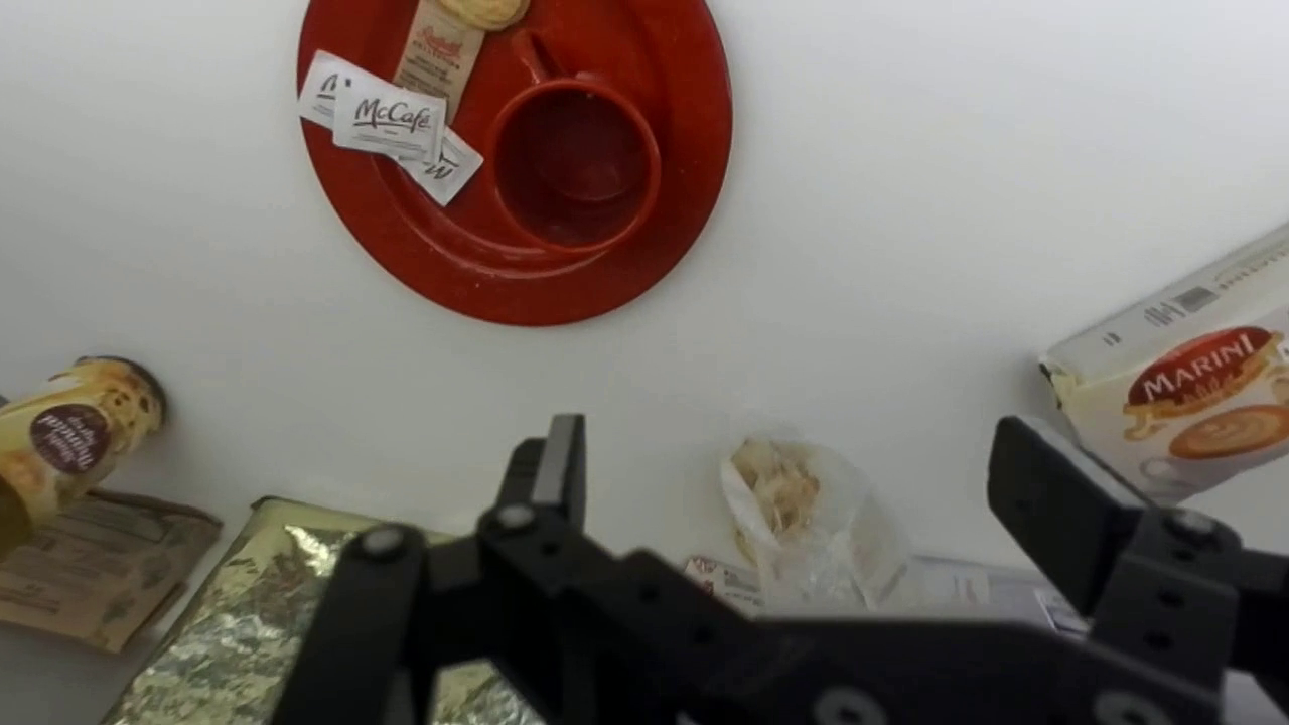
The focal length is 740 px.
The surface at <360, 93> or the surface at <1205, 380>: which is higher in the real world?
The surface at <1205, 380>
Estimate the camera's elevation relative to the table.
45.7 cm
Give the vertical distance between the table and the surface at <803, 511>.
6.4 cm
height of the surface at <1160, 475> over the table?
5.5 cm
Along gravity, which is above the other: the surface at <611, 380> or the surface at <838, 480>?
The surface at <838, 480>
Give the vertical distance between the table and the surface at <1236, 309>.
3.7 cm
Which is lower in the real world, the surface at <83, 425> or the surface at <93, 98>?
The surface at <93, 98>
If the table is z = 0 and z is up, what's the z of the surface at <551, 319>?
1.6 cm
